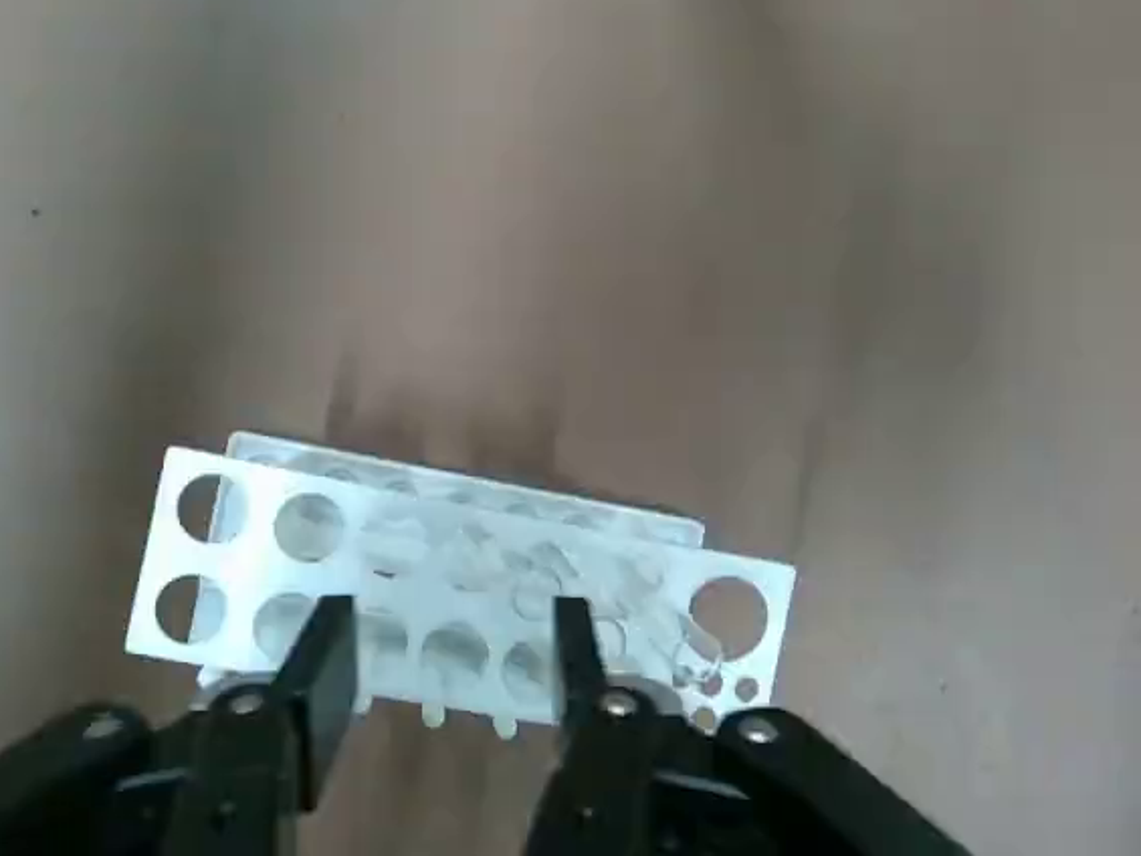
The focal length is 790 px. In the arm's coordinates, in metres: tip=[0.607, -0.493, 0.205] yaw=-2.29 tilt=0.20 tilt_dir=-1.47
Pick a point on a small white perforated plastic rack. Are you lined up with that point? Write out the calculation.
Small white perforated plastic rack: pixel (455, 576)
Where the gripper would land: (435, 537)
Gap right in the image ≈ 0.006 m
Gap up in the image ≈ -0.013 m
Image right, in the arm's axes = (cos(yaw), sin(yaw)) = (cos(-2.29), sin(-2.29)) = (-0.659, -0.752)
Image up, in the arm's axes = (-sin(yaw), cos(yaw)) = (0.752, -0.659)
Move = gap right * image right + gap up * image up = 0.006 * (-0.659, -0.752) + (-0.013) * (0.752, -0.659) = (-0.014, 0.004) m
New position = tip + move = (0.607, -0.493) + (-0.014, 0.004) = (0.593, -0.489) m
Distance to move = sqrt((-0.014)^2 + 0.004^2) = 0.015 m
Lined up (within 0.02 m)? 0.015 < 0.02, so yes
